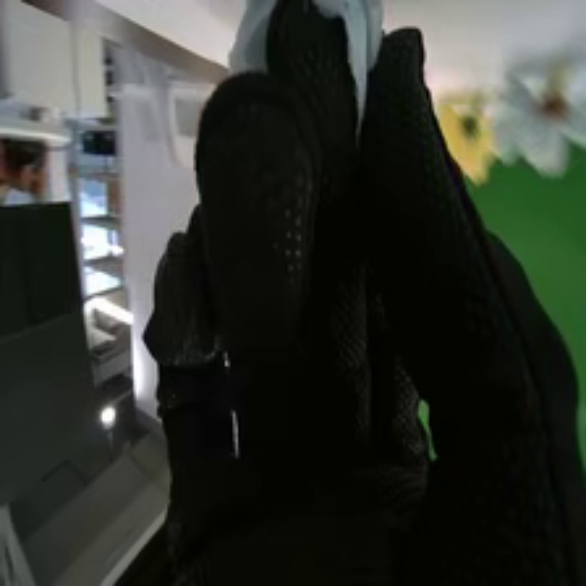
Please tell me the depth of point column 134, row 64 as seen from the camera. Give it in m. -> 2.81
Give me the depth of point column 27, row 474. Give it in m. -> 0.68
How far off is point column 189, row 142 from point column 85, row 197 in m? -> 2.64
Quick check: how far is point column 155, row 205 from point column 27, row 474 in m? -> 2.43
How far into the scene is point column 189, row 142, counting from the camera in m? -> 2.66
